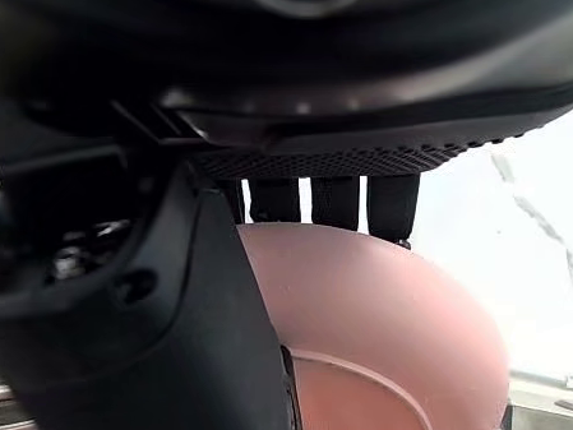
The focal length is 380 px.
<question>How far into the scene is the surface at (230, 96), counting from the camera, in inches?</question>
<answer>approximately 2.2 in</answer>
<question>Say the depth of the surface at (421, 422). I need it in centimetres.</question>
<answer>approximately 11.7 cm</answer>
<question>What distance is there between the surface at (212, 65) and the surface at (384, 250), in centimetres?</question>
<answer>approximately 7.5 cm</answer>
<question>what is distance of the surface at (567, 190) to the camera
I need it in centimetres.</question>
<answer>approximately 37.0 cm</answer>
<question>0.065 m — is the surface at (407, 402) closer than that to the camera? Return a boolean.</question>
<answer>false</answer>
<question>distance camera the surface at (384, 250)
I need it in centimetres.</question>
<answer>approximately 10.9 cm</answer>
